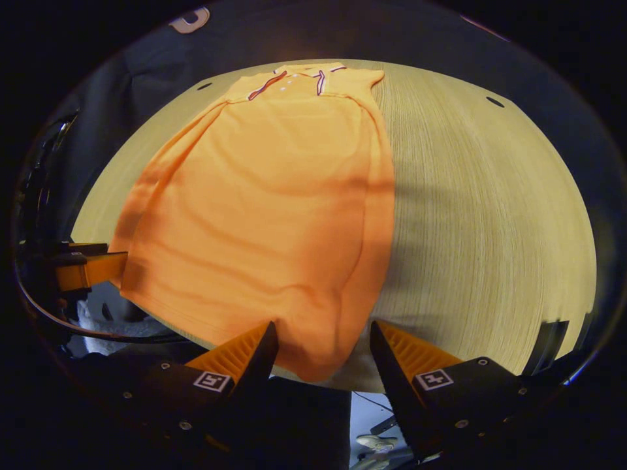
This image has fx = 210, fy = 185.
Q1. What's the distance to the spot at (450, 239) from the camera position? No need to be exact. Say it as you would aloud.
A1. Fourteen centimetres

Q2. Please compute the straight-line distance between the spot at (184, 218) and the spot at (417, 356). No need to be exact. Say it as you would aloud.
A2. Twenty-three centimetres

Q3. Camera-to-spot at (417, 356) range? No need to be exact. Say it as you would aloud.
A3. Eight centimetres

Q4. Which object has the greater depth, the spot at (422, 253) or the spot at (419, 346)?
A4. The spot at (422, 253)

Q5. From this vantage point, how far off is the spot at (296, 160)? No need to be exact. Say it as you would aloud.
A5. Nineteen centimetres

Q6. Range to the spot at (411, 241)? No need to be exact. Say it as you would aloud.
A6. Fifteen centimetres

